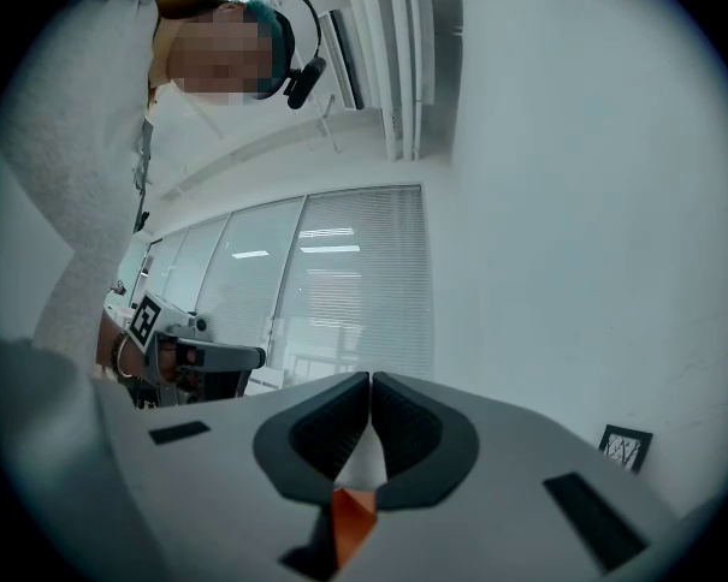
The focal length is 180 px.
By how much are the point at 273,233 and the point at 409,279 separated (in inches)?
48.87

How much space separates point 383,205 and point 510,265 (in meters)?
1.061

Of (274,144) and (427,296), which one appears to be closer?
(427,296)

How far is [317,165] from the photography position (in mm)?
1704

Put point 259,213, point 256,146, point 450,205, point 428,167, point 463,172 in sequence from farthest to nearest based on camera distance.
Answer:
point 256,146, point 259,213, point 428,167, point 450,205, point 463,172

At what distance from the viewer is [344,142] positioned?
1.762 m

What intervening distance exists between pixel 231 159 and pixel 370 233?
2.873 metres

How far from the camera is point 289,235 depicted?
144.7 cm

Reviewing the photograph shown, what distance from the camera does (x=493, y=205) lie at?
709mm

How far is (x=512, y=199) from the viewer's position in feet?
1.796

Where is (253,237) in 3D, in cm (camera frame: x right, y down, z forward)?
(-106.1, -50.3, 154.4)

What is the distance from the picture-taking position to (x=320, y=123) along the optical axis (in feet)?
5.702

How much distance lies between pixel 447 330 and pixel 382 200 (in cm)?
111.5

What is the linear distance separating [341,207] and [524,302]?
141.9 cm

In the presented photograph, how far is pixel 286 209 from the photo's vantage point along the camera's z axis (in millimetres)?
1560

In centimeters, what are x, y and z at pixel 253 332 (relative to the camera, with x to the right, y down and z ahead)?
(-82.9, 31.4, 123.2)

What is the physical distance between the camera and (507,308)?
0.656m

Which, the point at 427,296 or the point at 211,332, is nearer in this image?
the point at 427,296

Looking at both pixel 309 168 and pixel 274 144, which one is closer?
pixel 309 168

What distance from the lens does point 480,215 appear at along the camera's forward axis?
87.9cm

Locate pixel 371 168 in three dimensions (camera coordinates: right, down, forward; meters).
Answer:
(0.060, -1.165, 1.519)

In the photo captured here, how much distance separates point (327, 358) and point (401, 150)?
6.368 feet

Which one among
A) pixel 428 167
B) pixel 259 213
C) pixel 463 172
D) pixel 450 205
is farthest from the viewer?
pixel 259 213
